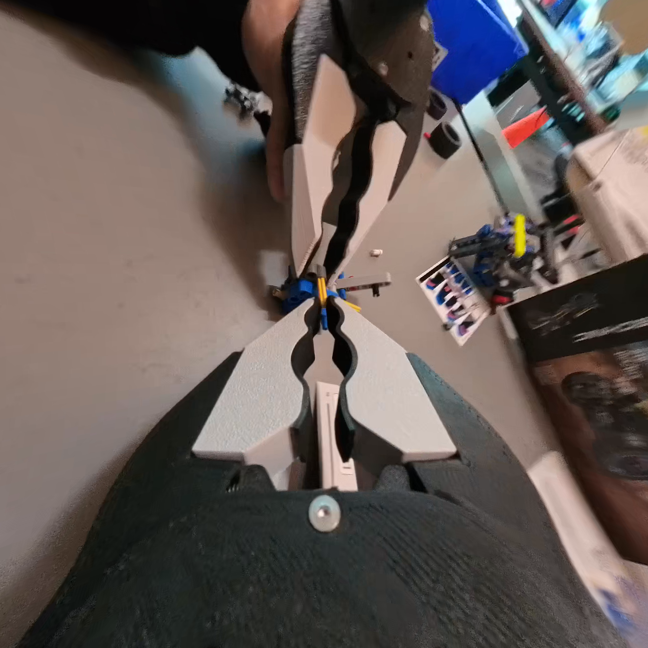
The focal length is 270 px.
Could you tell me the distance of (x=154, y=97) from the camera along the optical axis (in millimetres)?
188

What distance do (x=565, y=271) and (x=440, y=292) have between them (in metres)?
0.34

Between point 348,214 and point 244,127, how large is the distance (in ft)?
0.45

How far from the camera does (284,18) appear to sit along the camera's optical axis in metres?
0.14

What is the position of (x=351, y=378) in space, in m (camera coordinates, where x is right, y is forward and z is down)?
(0.008, 0.083, 0.017)

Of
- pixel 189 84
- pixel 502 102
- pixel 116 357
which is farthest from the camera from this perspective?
pixel 502 102

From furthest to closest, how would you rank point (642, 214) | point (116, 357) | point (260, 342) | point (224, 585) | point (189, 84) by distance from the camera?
point (642, 214) > point (189, 84) > point (116, 357) > point (260, 342) > point (224, 585)

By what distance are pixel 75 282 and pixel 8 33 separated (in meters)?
0.16

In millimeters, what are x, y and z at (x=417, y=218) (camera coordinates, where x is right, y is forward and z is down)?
(105, 305, -118)

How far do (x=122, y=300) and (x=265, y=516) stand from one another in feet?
0.45

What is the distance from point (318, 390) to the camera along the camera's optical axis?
0.570 feet

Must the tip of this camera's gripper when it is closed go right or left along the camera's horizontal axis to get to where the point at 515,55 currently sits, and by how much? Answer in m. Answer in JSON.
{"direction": "right", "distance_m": 0.308}

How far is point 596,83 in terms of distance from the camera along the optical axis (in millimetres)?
1561

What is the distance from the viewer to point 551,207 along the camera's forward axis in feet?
2.27

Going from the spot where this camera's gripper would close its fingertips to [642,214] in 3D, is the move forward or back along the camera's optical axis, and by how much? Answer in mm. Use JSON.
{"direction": "forward", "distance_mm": 144}

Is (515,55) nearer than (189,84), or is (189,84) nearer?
(189,84)

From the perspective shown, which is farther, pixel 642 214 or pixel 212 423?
pixel 642 214

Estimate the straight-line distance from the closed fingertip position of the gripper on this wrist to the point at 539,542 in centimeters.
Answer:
12.3

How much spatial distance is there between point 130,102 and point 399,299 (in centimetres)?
23.9

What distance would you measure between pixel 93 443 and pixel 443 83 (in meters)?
0.66

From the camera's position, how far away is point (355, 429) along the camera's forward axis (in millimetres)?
69

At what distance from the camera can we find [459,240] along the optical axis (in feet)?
1.02

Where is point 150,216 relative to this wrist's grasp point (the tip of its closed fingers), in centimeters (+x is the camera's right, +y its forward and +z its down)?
(-10.2, 0.7, -4.9)

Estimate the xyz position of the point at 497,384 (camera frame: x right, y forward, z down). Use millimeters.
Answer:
(172, 269, 60)

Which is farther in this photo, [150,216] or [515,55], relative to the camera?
[515,55]

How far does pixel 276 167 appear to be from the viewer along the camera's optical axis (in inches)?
6.04

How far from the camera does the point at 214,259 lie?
17.0 centimetres
